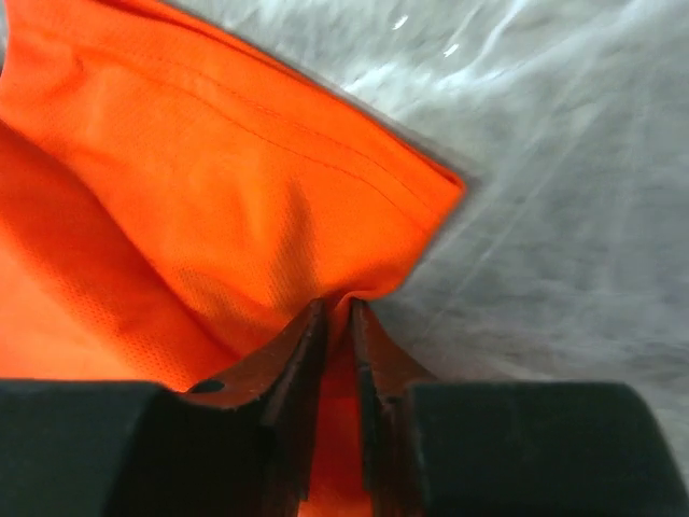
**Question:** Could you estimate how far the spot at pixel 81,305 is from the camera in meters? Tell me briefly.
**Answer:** Around 0.160m.

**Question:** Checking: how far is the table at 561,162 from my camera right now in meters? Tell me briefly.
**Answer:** 0.101m.

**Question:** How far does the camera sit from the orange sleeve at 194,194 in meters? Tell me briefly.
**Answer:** 0.148m from the camera.

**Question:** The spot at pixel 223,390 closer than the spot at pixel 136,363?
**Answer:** Yes.

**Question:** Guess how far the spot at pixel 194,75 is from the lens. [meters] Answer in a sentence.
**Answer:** The depth is 0.127m.

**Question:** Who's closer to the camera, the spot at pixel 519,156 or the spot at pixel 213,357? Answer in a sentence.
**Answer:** The spot at pixel 519,156 is in front.

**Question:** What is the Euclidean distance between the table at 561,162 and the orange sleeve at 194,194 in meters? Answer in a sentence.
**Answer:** They're about 0.116m apart.

